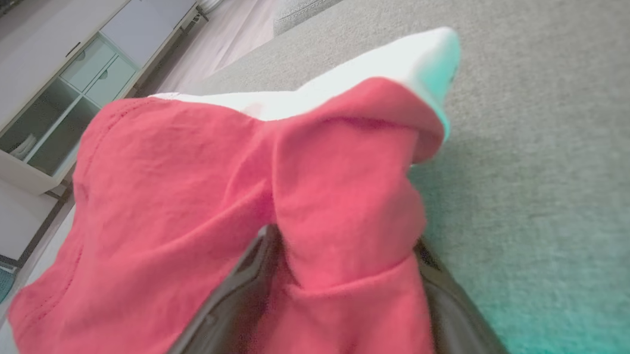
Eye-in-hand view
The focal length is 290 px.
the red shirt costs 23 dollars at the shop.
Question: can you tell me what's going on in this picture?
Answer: a gripper is holding some red fabric, with white fabric behind it, over a grey textured surface, and there's a white cabinet in the background.

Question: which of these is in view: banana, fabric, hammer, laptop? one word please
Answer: fabric

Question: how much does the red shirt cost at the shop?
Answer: the red shirt costs 23 dollars.

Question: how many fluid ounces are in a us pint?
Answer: there are 16 fluid ounces in a us pint.

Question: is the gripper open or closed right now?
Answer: mostly closed, pinching fabric

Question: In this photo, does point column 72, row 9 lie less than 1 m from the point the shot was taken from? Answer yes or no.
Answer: No.

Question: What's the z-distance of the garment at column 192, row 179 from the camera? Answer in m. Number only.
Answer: 0.12

